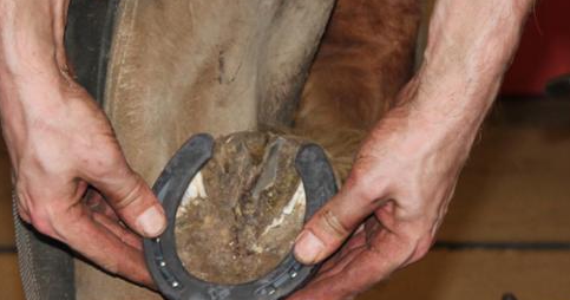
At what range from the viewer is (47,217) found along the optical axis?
5.13 ft

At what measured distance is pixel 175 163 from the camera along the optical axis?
1631 mm

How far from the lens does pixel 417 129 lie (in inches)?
58.4

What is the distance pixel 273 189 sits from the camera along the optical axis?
1648 millimetres

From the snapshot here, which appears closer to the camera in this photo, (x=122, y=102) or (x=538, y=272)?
(x=122, y=102)

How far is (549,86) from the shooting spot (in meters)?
2.54

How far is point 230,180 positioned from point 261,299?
12 centimetres

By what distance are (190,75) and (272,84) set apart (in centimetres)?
17

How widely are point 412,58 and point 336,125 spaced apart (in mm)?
228

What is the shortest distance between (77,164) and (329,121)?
1.71 ft

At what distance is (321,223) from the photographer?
1553 millimetres

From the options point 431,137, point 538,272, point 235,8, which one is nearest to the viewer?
point 431,137

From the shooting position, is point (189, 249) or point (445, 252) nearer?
point (189, 249)

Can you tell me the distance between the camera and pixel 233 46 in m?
1.79

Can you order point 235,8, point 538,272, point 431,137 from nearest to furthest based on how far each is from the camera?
point 431,137 → point 235,8 → point 538,272

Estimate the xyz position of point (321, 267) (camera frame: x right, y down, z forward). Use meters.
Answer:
(0.03, 0.11, 1.65)

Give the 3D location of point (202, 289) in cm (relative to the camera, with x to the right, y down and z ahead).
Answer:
(-8, 13, 162)

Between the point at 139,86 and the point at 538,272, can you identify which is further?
the point at 538,272

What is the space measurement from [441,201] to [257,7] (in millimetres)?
393

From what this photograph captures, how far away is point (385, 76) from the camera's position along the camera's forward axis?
2069mm

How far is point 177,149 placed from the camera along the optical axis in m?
1.74

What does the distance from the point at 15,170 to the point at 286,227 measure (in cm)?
26

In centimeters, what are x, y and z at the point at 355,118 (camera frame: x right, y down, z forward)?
(8, -4, 200)
